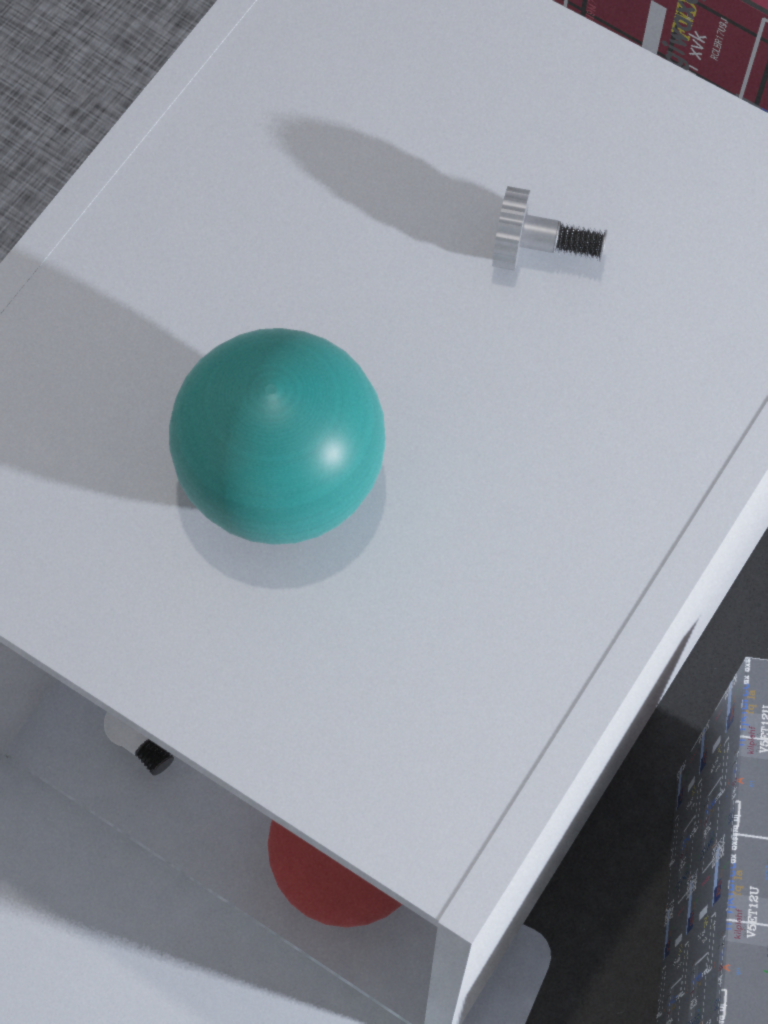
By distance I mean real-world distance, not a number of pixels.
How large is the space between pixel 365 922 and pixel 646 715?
163 millimetres

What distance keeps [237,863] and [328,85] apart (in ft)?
1.27

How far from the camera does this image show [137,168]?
2.254 ft

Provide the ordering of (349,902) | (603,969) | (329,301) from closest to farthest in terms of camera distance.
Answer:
(329,301), (349,902), (603,969)

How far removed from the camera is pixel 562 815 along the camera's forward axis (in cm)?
66.0

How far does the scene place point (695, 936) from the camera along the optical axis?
0.79 m

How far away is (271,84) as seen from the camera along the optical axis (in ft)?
2.30

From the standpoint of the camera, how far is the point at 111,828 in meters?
0.92

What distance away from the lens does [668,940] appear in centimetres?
87.6

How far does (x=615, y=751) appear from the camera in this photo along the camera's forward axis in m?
0.78

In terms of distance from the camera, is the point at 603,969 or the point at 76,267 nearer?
the point at 76,267

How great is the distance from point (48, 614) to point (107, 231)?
147 millimetres

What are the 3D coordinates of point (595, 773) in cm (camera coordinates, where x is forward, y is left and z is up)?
(71.8, -8.1, -10.1)

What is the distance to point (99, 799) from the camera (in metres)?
0.91

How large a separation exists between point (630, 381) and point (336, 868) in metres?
0.29

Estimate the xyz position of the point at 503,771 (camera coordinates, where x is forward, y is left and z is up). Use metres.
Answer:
(0.602, -0.039, -0.084)

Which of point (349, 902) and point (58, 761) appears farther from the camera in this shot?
point (58, 761)

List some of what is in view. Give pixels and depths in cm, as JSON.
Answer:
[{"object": "ball", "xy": [277, 436], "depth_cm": 57.3}]
